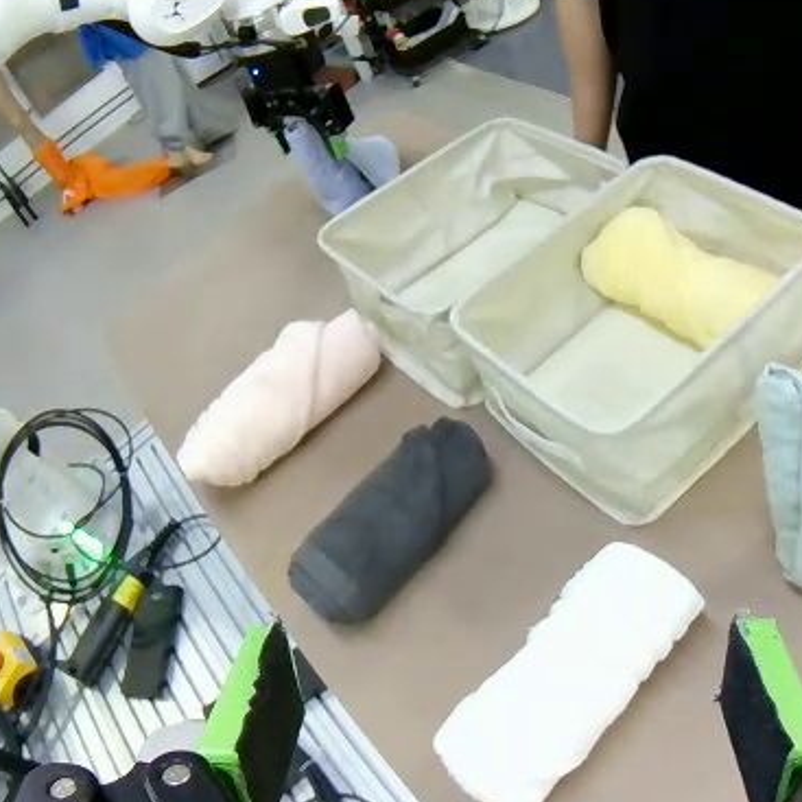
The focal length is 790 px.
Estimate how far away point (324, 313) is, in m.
0.943
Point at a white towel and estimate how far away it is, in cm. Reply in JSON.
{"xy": [534, 720], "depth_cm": 51.5}
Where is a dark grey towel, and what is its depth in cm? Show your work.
Position in the image: (403, 508)
Opposite edges: (312, 607), (475, 434)
Size in pixels = √((475 − 312)² + (607 − 434)²) = 238 px
Actual size ≈ 20.7 cm
Depth = focal length × actual size ÷ size in pixels = 790 × 20.7 ÷ 238 = 68.7 cm
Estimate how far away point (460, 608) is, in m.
0.661
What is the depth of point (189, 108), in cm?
306.2
